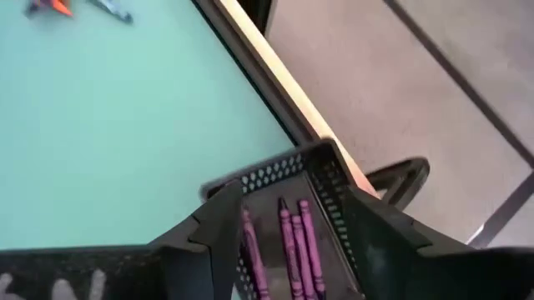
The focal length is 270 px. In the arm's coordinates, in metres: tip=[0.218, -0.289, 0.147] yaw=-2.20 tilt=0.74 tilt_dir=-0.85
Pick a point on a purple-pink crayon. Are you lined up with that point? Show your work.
Purple-pink crayon: pixel (251, 241)
Going straight down, the gripper lands at: (251, 226)
Error right in the image ≈ -0.001 m
Error up in the image ≈ -0.013 m
Image right, in the arm's axes = (cos(yaw), sin(yaw)) = (cos(-2.20), sin(-2.20)) = (-0.589, -0.808)
Image up, in the arm's axes = (-sin(yaw), cos(yaw)) = (0.808, -0.589)
Move = error right * image right + error up * image up = -0.001 * (-0.589, -0.808) + (-0.013) * (0.808, -0.589) = (-0.010, 0.008) m
New position = tip + move = (0.218, -0.289) + (-0.010, 0.008) = (0.208, -0.281) m
Distance to move = sqrt((-0.010)^2 + 0.008^2) = 0.013 m
Lined up (within 0.02 m)? 0.013 < 0.02, so yes
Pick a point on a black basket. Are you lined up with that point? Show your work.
Black basket: pixel (306, 173)
Going straight down, the gripper lands at: (251, 226)
Error right in the image ≈ 0.050 m
Error up in the image ≈ 0.049 m
Image right, in the arm's axes = (cos(yaw), sin(yaw)) = (cos(-2.20), sin(-2.20)) = (-0.589, -0.808)
Image up, in the arm's axes = (-sin(yaw), cos(yaw)) = (0.808, -0.589)
Move = error right * image right + error up * image up = 0.050 * (-0.589, -0.808) + 0.049 * (0.808, -0.589) = (0.010, -0.069) m
New position = tip + move = (0.218, -0.289) + (0.010, -0.069) = (0.228, -0.358) m
Distance to move = sqrt(0.010^2 + (-0.069)^2) = 0.070 m
Lined up (within 0.02 m)? 0.070 >= 0.02, so no
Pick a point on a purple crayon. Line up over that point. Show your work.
Purple crayon: pixel (294, 274)
Going straight down, the gripper lands at: (251, 226)
Error right in the image ≈ 0.035 m
Error up in the image ≈ -0.039 m
Image right, in the arm's axes = (cos(yaw), sin(yaw)) = (cos(-2.20), sin(-2.20)) = (-0.589, -0.808)
Image up, in the arm's axes = (-sin(yaw), cos(yaw)) = (0.808, -0.589)
Move = error right * image right + error up * image up = 0.035 * (-0.589, -0.808) + (-0.039) * (0.808, -0.589) = (-0.052, -0.005) m
New position = tip + move = (0.218, -0.289) + (-0.052, -0.005) = (0.166, -0.294) m
Distance to move = sqrt((-0.052)^2 + (-0.005)^2) = 0.052 m
Already lined up (within 0.02 m)? 0.052 >= 0.02, so no
